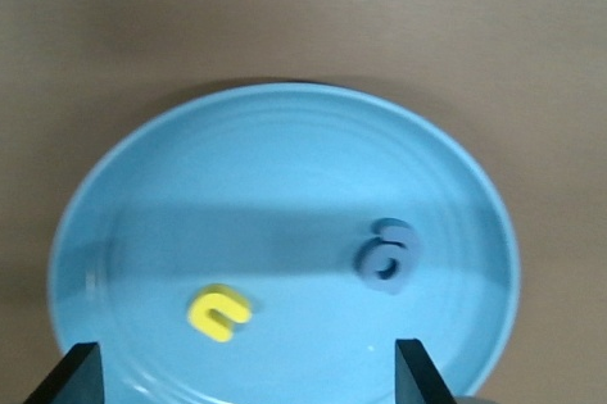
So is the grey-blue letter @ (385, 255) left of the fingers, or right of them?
right
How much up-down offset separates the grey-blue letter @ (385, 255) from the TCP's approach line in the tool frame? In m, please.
up: 0.013 meters
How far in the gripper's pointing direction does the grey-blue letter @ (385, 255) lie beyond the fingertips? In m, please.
0.059 meters
